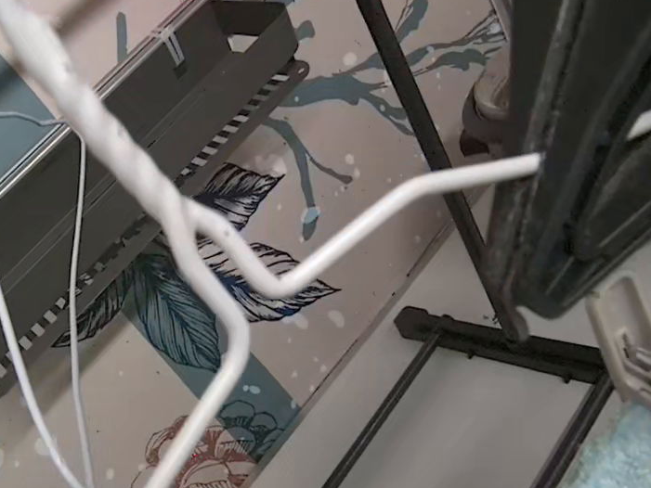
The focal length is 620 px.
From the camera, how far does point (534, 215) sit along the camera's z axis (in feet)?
0.431

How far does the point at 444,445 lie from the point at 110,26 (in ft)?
1.692

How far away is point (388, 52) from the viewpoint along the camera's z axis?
52.3 centimetres

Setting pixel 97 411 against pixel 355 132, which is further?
pixel 355 132

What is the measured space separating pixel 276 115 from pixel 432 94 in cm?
25.0

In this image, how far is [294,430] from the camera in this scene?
29.46 inches

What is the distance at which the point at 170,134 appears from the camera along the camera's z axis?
0.494 meters

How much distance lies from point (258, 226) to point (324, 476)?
0.282 meters

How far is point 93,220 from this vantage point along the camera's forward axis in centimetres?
45.9

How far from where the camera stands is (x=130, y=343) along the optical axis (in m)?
0.664

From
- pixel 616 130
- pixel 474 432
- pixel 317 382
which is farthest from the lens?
pixel 317 382

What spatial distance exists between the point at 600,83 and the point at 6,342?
16.75 inches

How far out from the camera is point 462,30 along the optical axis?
93.0 cm

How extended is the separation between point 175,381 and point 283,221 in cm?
22.7

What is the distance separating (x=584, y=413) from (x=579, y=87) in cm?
51.5

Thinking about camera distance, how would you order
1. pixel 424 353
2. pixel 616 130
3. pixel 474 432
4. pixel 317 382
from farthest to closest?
1. pixel 317 382
2. pixel 424 353
3. pixel 474 432
4. pixel 616 130

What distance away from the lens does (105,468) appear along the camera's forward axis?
650mm

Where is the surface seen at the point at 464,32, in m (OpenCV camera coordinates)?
(0.176, -0.262, 0.933)

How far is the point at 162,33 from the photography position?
60.5 cm

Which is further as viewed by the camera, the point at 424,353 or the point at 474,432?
the point at 424,353

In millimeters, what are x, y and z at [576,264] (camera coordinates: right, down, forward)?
(48, 5, 137)

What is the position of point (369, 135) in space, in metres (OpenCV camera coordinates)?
(0.048, -0.127, 0.853)
